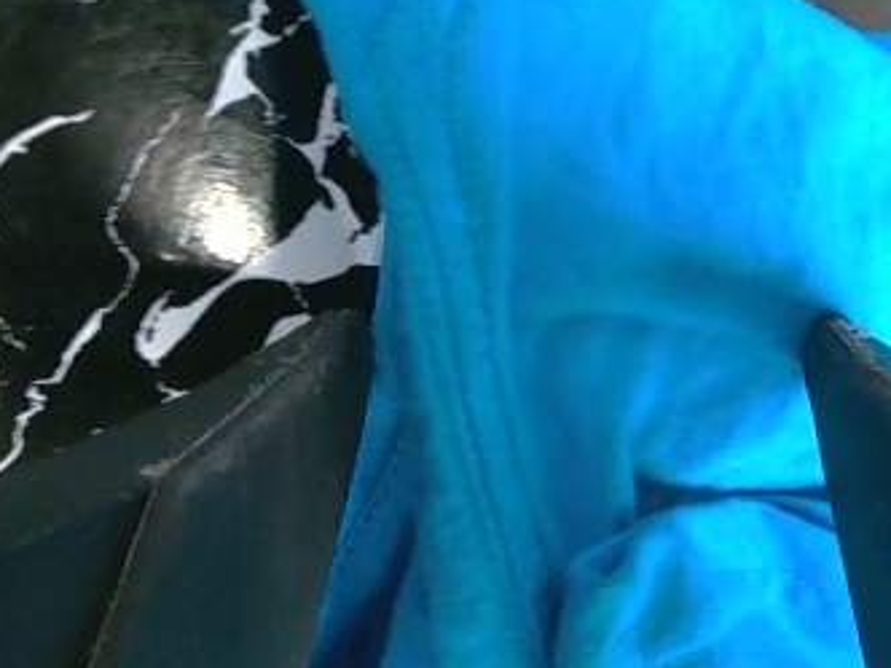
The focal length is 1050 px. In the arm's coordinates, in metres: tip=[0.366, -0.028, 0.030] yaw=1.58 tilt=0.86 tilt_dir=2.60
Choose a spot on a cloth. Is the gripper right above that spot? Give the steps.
Cloth: pixel (648, 162)
Where the gripper would land: (581, 346)
Error right in the image ≈ 0.002 m
Error up in the image ≈ 0.027 m
Image right, in the arm's axes = (cos(yaw), sin(yaw)) = (cos(1.58), sin(1.58)) = (-0.009, 1.000)
Image up, in the arm's axes = (-sin(yaw), cos(yaw)) = (-1.000, -0.009)
Move = error right × image right + error up × image up = 0.002 × (-0.009, 1.000) + 0.027 × (-1.000, -0.009) = (-0.027, 0.002) m
Target = tip + move = (0.366, -0.028) + (-0.027, 0.002) = (0.339, -0.026) m
Length of the move = √((-0.027)² + 0.002²) = 0.027 m
Lined up (within 0.02 m)? 0.027 ≥ 0.02, so no
